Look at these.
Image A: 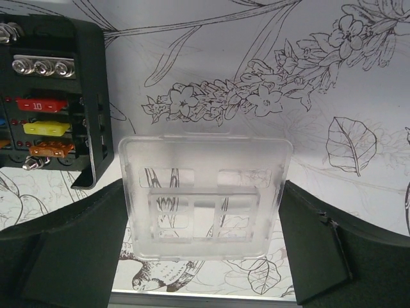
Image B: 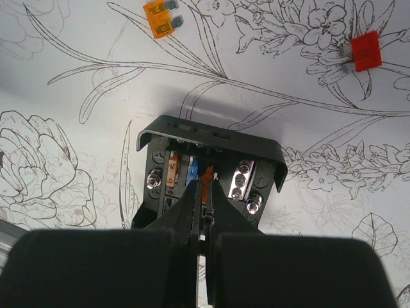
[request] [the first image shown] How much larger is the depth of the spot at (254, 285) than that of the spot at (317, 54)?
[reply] Just about 7.9 centimetres.
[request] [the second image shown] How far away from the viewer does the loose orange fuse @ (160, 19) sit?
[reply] Approximately 14.6 centimetres.
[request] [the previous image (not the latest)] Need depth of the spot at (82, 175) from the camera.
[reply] I'd estimate 14.7 centimetres.
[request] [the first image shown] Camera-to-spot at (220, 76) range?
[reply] Looks like 15.0 centimetres.
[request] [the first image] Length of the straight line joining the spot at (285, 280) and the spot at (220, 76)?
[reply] The distance is about 18.5 centimetres.
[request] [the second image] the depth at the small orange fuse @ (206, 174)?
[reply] Roughly 15.5 centimetres.
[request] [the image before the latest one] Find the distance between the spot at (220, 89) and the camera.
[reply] I'd say 15.3 centimetres.
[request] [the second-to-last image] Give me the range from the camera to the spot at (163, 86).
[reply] The spot at (163, 86) sits about 15.3 centimetres away.
